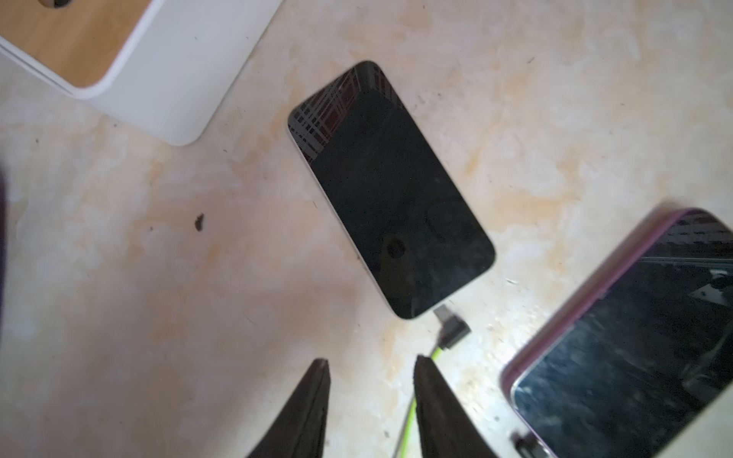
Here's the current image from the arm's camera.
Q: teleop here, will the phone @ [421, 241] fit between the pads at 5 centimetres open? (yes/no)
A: No
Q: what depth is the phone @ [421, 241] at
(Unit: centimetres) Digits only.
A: 15.4
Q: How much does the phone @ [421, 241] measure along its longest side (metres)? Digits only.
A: 0.144
